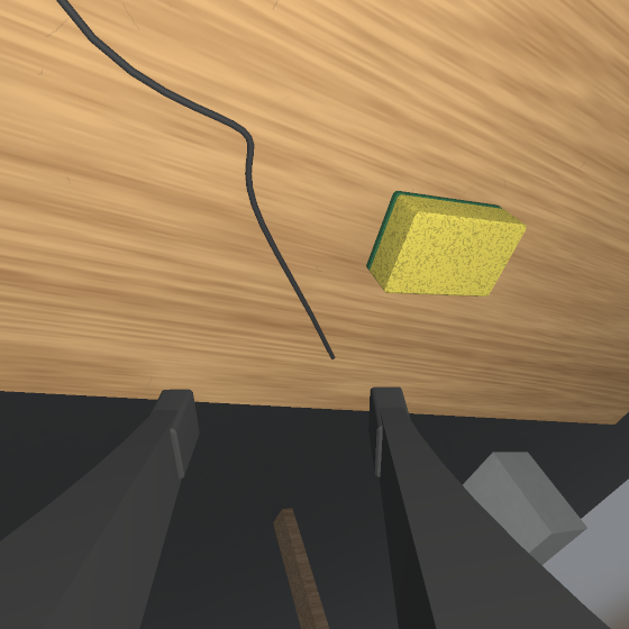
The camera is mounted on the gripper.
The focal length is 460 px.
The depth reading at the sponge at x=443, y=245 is 12.8 inches.
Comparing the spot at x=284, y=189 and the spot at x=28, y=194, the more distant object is the spot at x=284, y=189.
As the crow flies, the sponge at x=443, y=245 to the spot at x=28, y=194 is 10.2 inches.
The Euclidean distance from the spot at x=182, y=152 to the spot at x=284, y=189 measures 2.7 inches.
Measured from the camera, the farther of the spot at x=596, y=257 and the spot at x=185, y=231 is the spot at x=596, y=257.
